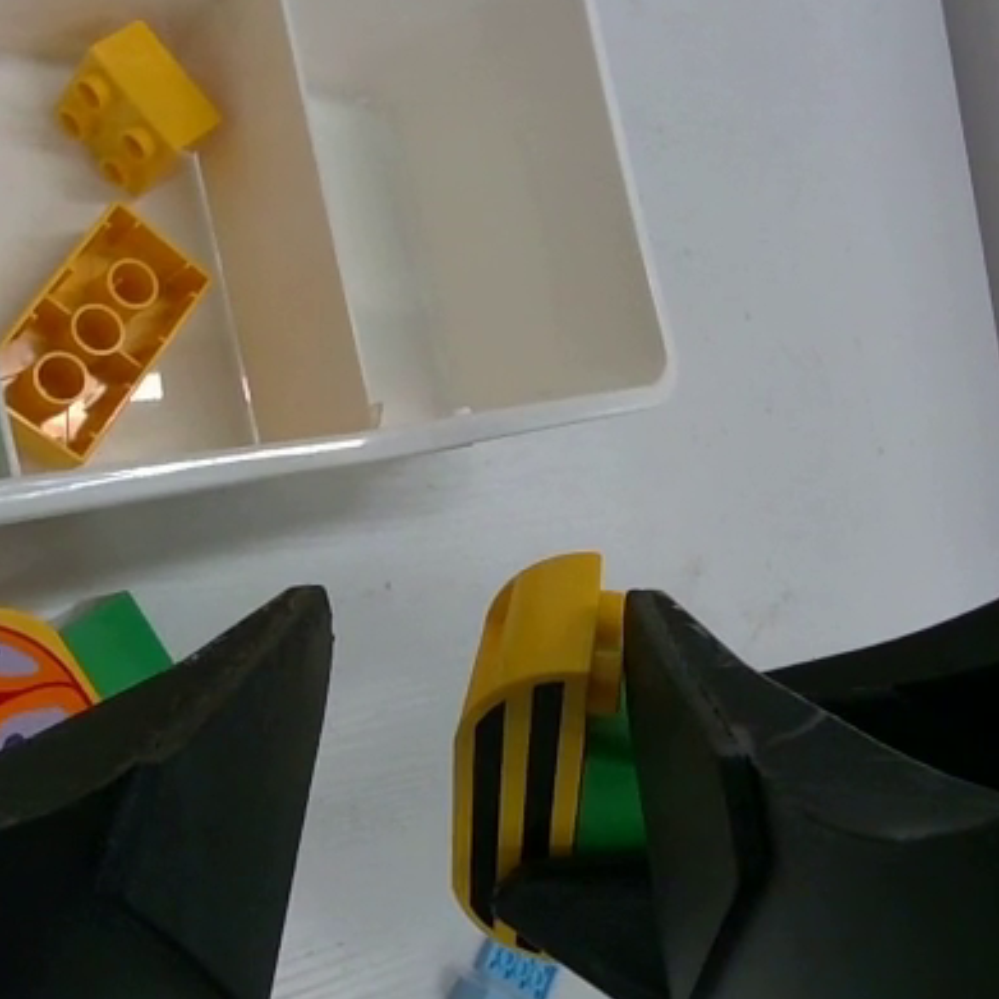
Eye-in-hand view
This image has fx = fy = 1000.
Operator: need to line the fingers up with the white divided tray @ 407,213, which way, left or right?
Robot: Left.
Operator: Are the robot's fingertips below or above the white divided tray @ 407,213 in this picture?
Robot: Below.
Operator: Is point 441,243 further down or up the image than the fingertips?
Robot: Up.
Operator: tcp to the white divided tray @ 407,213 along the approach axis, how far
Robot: Around 21.5 cm.
